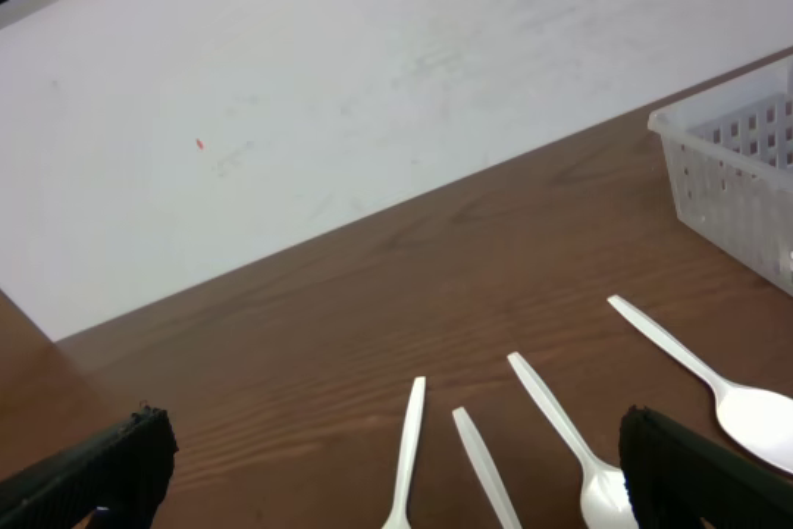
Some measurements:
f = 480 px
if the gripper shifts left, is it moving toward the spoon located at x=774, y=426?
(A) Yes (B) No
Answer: B
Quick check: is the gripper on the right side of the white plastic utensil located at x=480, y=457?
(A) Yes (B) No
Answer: B
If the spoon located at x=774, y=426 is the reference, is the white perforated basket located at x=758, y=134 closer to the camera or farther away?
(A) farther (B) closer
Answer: A
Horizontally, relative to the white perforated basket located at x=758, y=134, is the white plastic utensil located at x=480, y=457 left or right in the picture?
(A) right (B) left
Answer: B
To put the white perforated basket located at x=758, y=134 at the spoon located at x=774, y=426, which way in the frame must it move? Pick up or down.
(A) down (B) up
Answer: A
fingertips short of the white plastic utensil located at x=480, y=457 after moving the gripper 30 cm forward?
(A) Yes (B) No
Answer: B
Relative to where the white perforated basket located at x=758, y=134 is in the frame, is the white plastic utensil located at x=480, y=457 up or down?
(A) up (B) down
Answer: B
